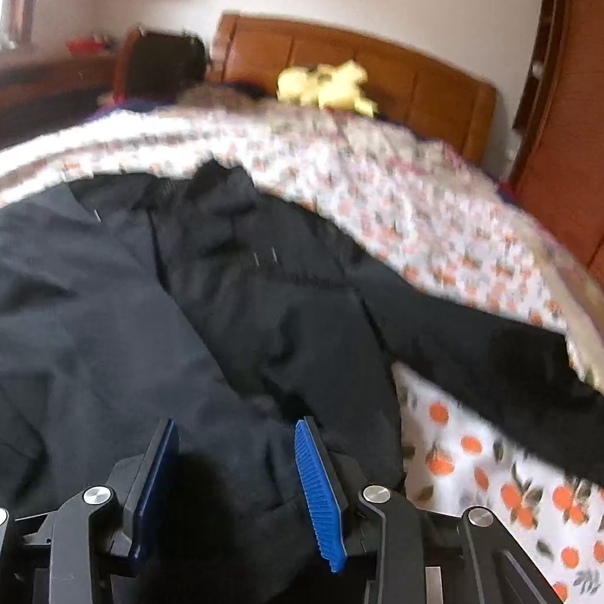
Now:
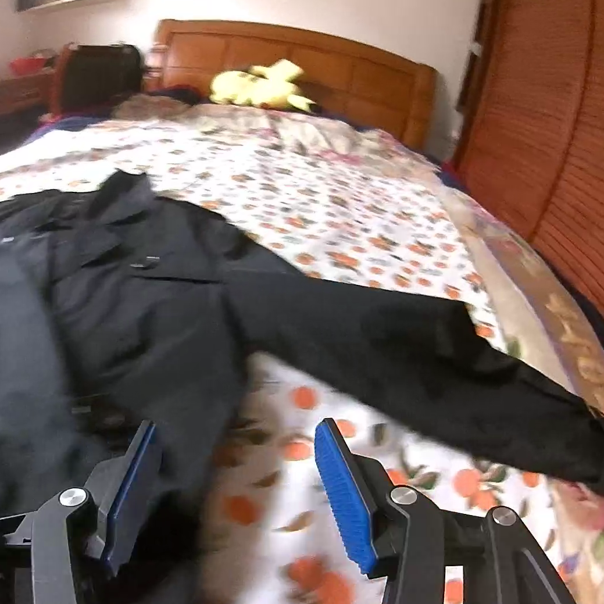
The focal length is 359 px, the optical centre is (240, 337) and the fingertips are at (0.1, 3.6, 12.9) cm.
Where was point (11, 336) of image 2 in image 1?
[130, 325]
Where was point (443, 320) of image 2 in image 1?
[549, 349]
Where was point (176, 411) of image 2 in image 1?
[345, 423]
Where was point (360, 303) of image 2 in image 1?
[479, 324]
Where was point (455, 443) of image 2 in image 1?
[555, 462]
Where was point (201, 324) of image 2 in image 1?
[344, 331]
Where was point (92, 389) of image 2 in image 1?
[250, 391]
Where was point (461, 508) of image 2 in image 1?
[561, 521]
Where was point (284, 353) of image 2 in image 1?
[421, 367]
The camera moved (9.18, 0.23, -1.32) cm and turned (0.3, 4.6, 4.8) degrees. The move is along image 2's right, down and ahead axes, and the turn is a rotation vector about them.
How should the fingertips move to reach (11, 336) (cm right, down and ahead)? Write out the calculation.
Same point in image 1: (130, 325)
Lens distortion: too large to triangulate
Estimated depth ≈ 24.9 cm
Right of the camera ≈ -18.6 cm
Down from the camera ≈ -0.1 cm
From the fingertips = (right, down, depth) - fingertips = (-18.6, -0.1, 24.9) - (0.1, 3.6, 12.9) = (-18.7, -3.7, 12.0) cm
Between the fingers? no
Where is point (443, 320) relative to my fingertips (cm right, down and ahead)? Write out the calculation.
Same point in image 1: (549, 349)
Lens distortion: too large to triangulate
Estimated depth ≈ 27.6 cm
Right of the camera ≈ 17.7 cm
Down from the camera ≈ -1.5 cm
From the fingertips = (right, down, depth) - fingertips = (17.7, -1.5, 27.6) - (0.1, 3.6, 12.9) = (17.6, -5.1, 14.7) cm
Between the fingers? no
